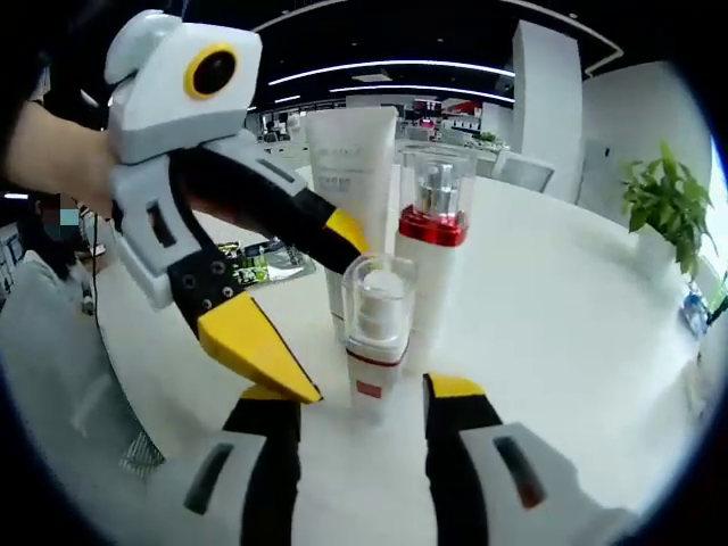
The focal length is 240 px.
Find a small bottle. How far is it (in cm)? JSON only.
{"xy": [380, 281], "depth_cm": 9.6}
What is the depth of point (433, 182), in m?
0.11
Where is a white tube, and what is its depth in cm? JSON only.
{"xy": [349, 139], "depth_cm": 12.3}
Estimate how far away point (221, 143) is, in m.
0.10
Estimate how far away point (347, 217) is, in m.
0.14
